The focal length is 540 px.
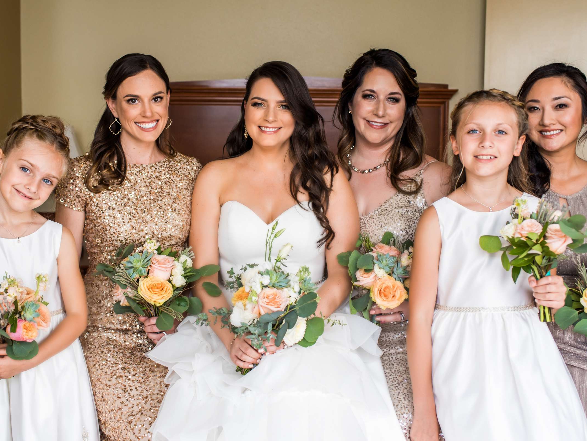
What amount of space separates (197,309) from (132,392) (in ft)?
1.48

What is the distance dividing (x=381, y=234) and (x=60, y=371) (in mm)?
1654

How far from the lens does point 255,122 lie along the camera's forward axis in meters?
2.70

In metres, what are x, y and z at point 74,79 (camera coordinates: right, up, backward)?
(-2.03, 1.31, -5.00)

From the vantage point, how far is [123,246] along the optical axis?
111 inches

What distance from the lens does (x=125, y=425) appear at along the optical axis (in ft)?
7.51

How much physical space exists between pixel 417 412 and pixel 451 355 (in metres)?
0.26

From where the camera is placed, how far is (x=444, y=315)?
223 centimetres

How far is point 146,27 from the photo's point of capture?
494cm

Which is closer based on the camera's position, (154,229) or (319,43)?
(154,229)

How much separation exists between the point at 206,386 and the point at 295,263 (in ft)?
2.68

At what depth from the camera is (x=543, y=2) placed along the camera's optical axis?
14.9 feet

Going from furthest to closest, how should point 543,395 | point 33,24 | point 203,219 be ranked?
point 33,24
point 203,219
point 543,395

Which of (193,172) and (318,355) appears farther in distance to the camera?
(193,172)

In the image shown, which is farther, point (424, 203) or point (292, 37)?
point (292, 37)

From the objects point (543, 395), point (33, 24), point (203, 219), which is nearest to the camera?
point (543, 395)

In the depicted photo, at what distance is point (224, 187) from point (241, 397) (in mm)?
1145

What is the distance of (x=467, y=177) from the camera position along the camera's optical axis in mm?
2371

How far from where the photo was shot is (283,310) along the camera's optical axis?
1933 mm

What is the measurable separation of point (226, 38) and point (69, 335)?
3434mm

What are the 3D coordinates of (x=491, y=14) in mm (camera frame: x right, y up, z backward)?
(1724, 1785, -4630)

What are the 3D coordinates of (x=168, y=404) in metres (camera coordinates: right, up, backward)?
(-0.49, -0.72, -2.12)

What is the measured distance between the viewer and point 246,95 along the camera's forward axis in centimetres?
283
